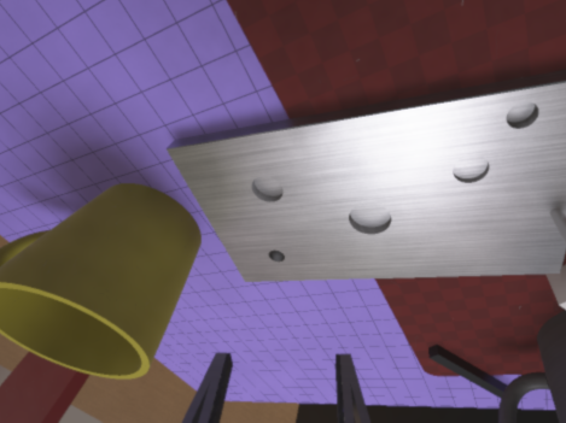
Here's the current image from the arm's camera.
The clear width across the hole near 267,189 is 0.6 in.
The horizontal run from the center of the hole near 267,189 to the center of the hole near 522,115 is 4.5 in.
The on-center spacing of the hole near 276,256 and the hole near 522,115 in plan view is 5.6 in.
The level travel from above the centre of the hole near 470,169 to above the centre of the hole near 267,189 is 3.7 in.
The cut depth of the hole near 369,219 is 0.2 in.
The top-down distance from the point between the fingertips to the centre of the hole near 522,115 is 3.6 in.
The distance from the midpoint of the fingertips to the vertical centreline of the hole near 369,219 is 1.0 in.
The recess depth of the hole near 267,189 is 0.2 in.
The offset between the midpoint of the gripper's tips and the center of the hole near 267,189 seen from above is 1.1 in.
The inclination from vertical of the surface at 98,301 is 4°.
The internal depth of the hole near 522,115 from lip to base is 0.2 in.
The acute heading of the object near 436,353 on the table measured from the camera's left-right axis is 31°.
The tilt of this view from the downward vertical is 44°.
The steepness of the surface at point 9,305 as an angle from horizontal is 86°.
